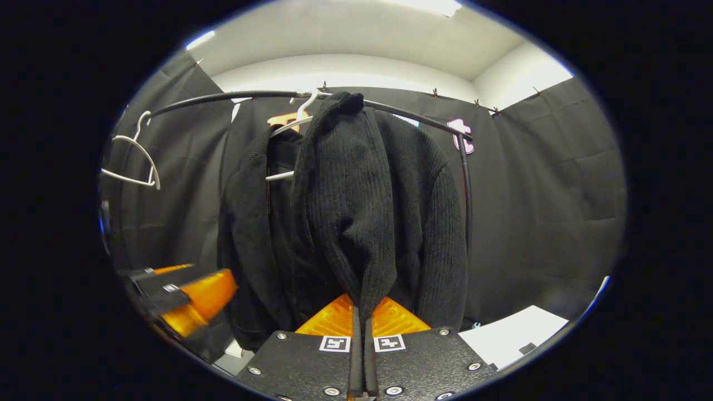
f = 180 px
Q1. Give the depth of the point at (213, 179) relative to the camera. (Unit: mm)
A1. 859

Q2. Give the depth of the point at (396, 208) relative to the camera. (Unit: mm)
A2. 143

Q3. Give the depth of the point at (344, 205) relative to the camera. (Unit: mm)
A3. 120

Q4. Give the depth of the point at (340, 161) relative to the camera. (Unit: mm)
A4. 127

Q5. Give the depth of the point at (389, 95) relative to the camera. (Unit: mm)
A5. 1083

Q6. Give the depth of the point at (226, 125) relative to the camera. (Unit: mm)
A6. 921

